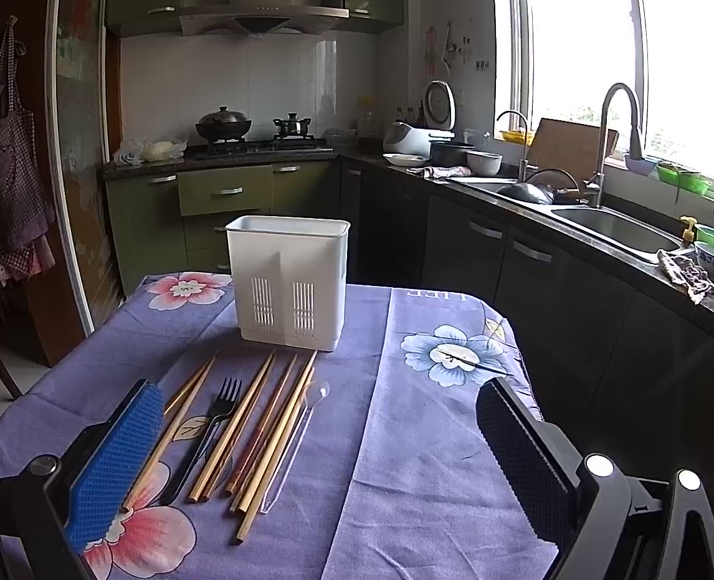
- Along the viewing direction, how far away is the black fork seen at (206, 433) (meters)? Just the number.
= 0.342
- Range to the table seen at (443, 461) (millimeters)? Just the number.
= 333
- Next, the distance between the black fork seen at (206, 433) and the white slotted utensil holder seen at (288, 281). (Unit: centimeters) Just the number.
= 19.9
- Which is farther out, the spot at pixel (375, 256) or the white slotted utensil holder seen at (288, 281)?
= spot at pixel (375, 256)
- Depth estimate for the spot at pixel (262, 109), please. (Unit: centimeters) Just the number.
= 222.6
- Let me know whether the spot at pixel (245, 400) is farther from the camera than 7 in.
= Yep.
